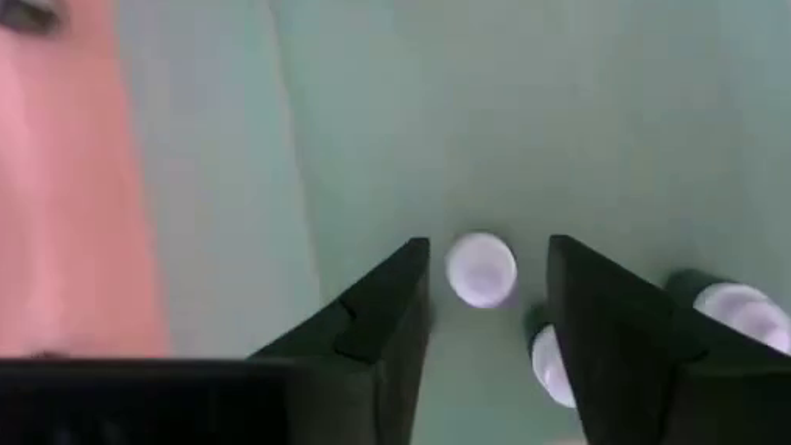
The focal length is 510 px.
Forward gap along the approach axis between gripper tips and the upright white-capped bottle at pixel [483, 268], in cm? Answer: 2.3 cm
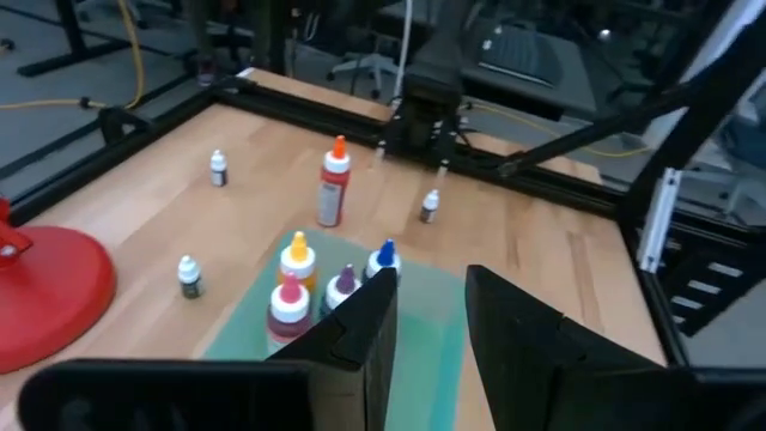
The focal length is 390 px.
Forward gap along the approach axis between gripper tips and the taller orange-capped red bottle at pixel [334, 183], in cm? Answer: 34.2 cm
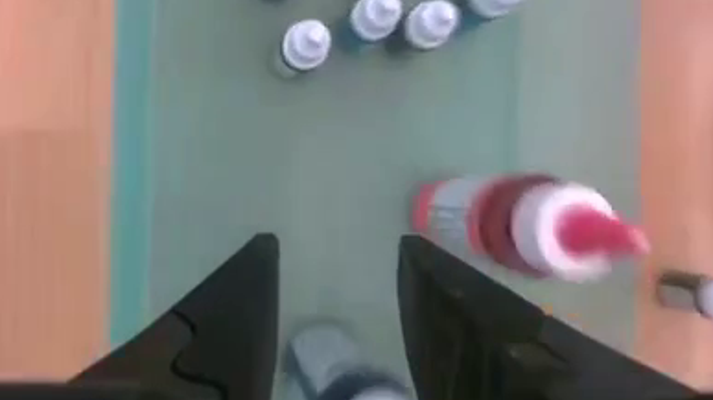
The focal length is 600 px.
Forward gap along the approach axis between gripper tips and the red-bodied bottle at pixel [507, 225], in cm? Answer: 8.6 cm
